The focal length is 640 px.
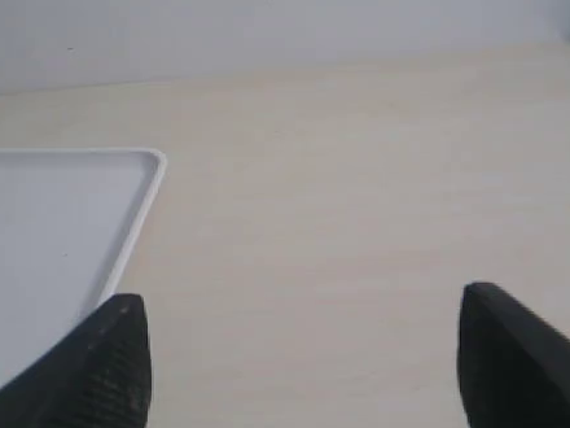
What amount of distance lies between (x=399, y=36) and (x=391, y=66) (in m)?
0.04

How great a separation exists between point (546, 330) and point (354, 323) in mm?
281

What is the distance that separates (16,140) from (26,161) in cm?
4.9

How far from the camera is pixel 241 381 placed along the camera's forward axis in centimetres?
34.8

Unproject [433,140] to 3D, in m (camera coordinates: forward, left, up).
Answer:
(0.540, -0.127, 0.062)

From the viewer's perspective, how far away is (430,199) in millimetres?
471

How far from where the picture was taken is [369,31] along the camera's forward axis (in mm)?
675

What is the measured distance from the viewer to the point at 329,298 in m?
0.39

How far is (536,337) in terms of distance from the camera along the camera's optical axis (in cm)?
9.6

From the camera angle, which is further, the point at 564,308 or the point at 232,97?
the point at 232,97

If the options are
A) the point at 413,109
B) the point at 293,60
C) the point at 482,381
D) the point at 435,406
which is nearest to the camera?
the point at 482,381

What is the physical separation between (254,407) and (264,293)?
0.265ft

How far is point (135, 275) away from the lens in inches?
16.47

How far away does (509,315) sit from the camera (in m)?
0.10

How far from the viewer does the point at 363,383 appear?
13.48 inches

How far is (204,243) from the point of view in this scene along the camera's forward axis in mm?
441

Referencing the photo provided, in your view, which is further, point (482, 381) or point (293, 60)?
point (293, 60)

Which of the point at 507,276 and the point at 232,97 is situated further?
the point at 232,97

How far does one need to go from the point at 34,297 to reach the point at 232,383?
0.14 meters

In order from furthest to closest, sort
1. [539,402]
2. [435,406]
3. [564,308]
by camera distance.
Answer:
[564,308] > [435,406] > [539,402]

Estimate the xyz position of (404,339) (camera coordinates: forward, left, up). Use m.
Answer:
(0.365, -0.067, -0.069)

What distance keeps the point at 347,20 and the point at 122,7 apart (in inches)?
9.16

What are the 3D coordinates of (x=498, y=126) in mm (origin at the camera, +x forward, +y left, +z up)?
(556, -187, 77)
